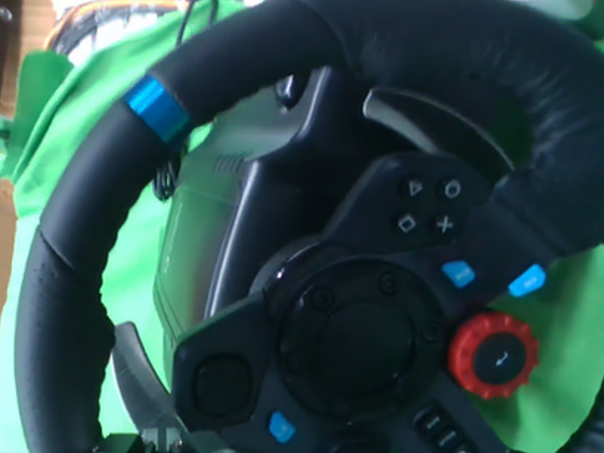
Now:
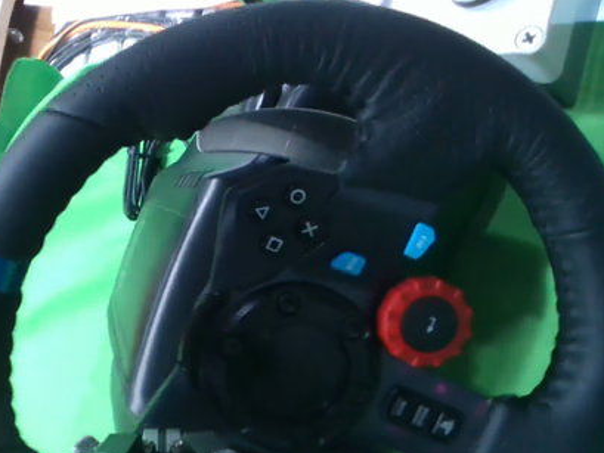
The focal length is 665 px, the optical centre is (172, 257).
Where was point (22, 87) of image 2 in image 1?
[34, 78]
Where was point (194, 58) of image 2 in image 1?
[236, 54]
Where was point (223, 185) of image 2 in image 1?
[266, 169]
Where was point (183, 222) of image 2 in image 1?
[229, 207]
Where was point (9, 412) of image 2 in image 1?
[95, 419]
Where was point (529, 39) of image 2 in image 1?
out of view
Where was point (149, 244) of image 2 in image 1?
[191, 230]
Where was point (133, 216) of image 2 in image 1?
[164, 197]
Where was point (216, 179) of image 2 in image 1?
[257, 162]
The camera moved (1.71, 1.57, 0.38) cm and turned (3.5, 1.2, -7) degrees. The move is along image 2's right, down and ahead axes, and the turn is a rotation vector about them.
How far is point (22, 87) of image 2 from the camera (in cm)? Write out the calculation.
Same point in image 1: (34, 78)
Lens distortion: small
Corrected for the turn = (34, 78) rotated by (-3.5, -1.2, 7) degrees = (42, 104)
Disparity in x = 42 − 22 = 20 px
Pixels from centre = 42 − 172 = -130 px
Depth = (focal length × move right − pixels from centre × move ahead) / disparity = (665 × 1.71 − (-130) × 0.38) / 20 = (1137.15 − (-49.4)) / 20 = 1186.55 / 20 = 59.3 cm
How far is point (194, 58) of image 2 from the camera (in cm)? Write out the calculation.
Same point in image 1: (236, 54)
Lens distortion: small
Corrected for the turn = (236, 54) rotated by (-3.5, -1.2, 7) degrees = (242, 106)
Disparity in x = 242 − 194 = 48 px
Pixels from centre = 242 − 172 = 70 px
Depth = (focal length × move right − pixels from centre × move ahead) / disparity = (665 × 1.71 − 70 × 0.38) / 48 = (1137.15 − 26.6) / 48 = 1110.55 / 48 = 23.1 cm
